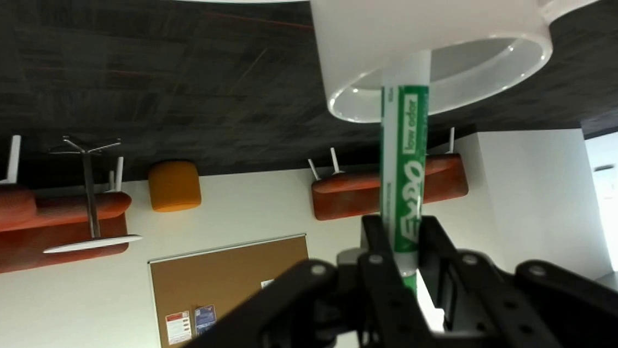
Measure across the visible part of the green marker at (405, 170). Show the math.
Actual span ≈ 1.6 cm
Opposite edges: (381, 169), (424, 171)
Span in the image = √((424 - 381)² + (171 - 169)²) = 43 px
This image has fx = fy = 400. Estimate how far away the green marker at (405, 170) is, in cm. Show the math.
Distance from the camera = focal length · actual span / span in the image = 400 · 1.6 / 43 = 14.9 cm
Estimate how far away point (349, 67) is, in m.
0.144
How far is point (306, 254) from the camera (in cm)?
470.0
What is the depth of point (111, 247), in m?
3.501
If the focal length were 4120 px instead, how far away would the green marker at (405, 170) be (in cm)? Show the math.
Distance from the camera = focal length · actual span / span in the image = 4120 · 1.6 / 43 = 153.3 cm
